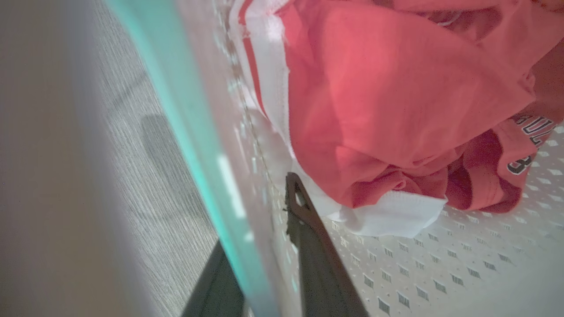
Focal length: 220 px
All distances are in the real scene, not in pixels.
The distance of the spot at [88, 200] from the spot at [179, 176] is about 10 cm.
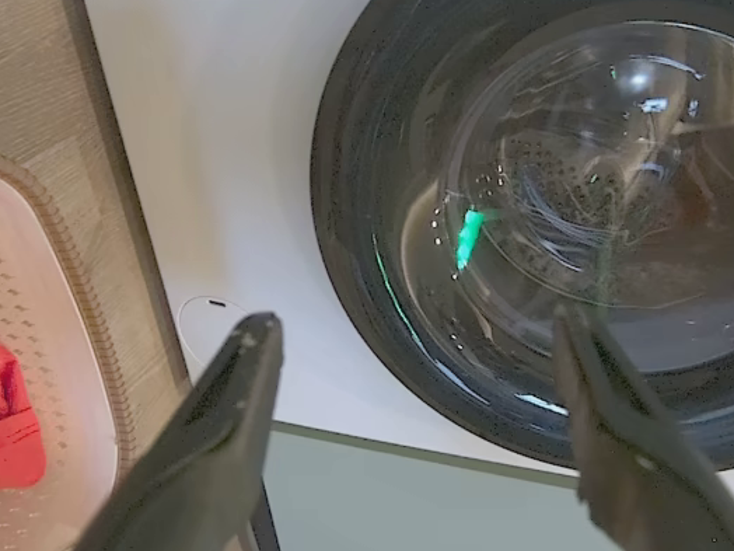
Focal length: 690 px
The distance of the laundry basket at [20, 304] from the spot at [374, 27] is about 29 cm.
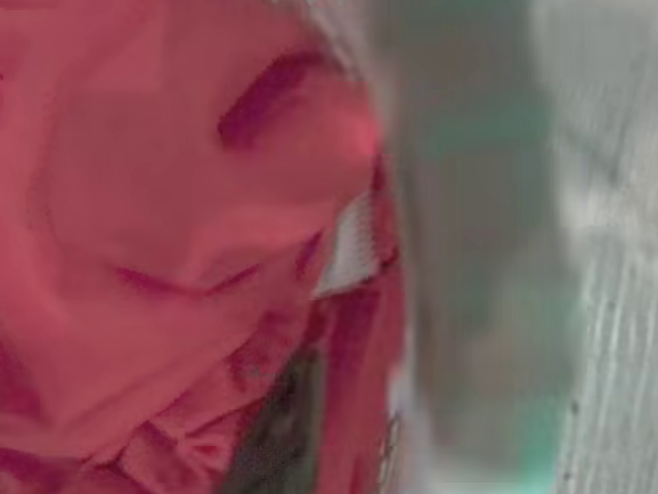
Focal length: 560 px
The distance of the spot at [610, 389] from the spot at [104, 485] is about 17 cm.
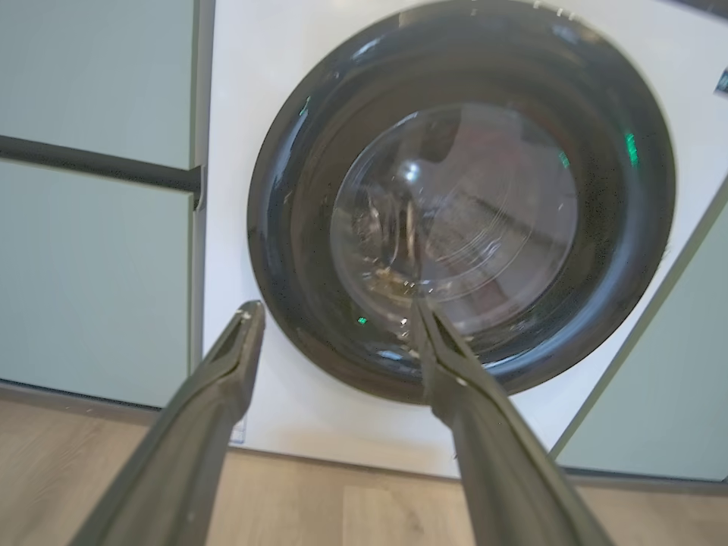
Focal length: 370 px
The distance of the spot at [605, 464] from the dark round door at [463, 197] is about 62 cm.
